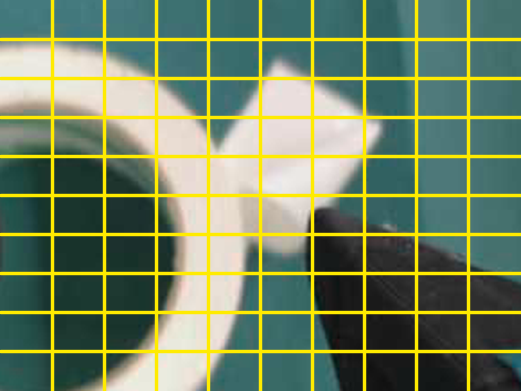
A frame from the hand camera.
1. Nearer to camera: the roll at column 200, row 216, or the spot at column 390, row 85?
the roll at column 200, row 216
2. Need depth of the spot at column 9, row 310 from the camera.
roughly 34.7 centimetres
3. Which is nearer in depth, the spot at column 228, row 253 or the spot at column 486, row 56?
the spot at column 228, row 253
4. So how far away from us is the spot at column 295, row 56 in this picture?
roughly 38.0 centimetres
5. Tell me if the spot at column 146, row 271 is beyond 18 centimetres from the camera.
yes
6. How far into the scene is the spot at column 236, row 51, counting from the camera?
roughly 37.8 centimetres
